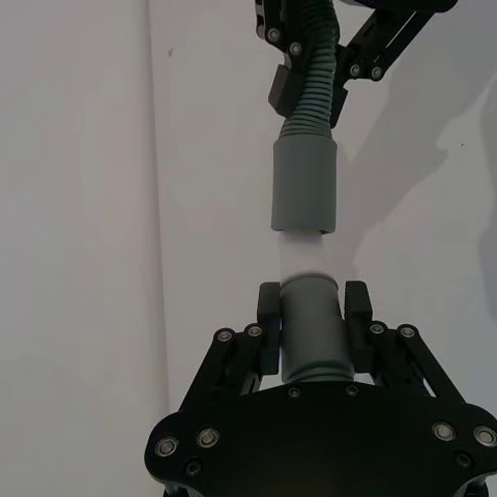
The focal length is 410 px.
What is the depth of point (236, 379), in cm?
13.0
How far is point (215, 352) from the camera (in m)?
0.140
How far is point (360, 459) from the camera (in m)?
0.096
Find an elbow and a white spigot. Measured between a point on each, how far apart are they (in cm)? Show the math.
Elbow: at (311, 331), depth ≈ 15.4 cm
White spigot: at (304, 254), depth ≈ 16.9 cm
Difference across the image ≈ 2.9 cm
Depth difference = 16.9 - 15.4 = 1.5 cm
Distance = √(difference across the image² + depth difference²) = √(2.9² + 1.5²) = 3.3 cm
